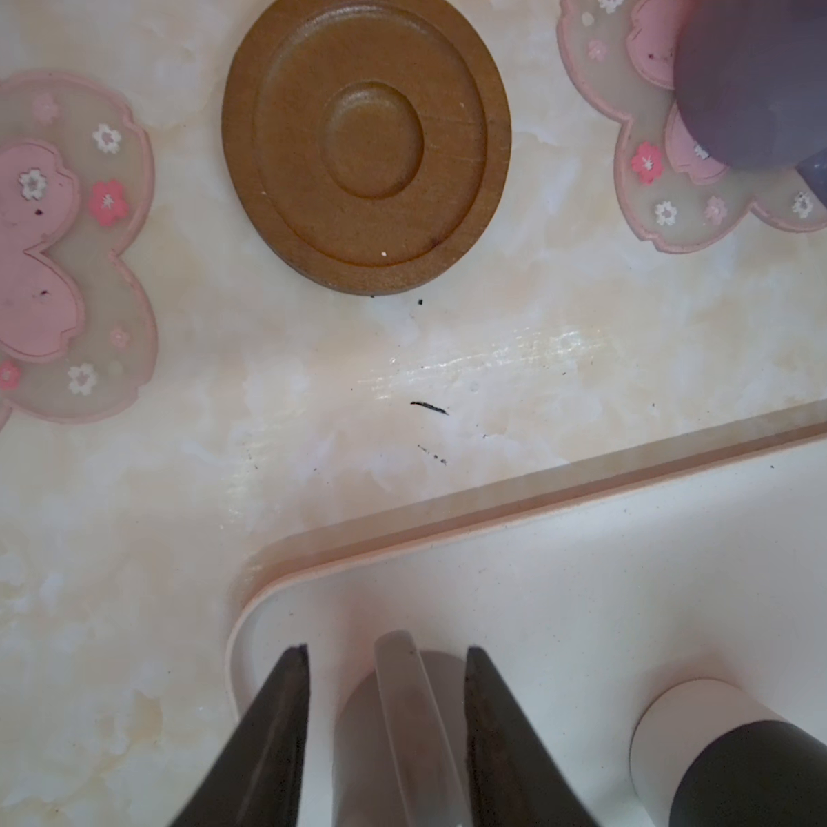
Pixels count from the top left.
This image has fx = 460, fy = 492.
What is the two-direction offset between the gripper axis and the tall grey mug at (801, 78) (m)? right: 0.134 m and up: 0.109 m
From where the fingers are now, what move reaches the brown disc at (364, 116)? Give all three directions. (Unit: m) left: 0.008 m, up: 0.101 m and forward: 0.144 m
What is the depth value of the tall grey mug at (801, 78) (m)? ~0.148 m
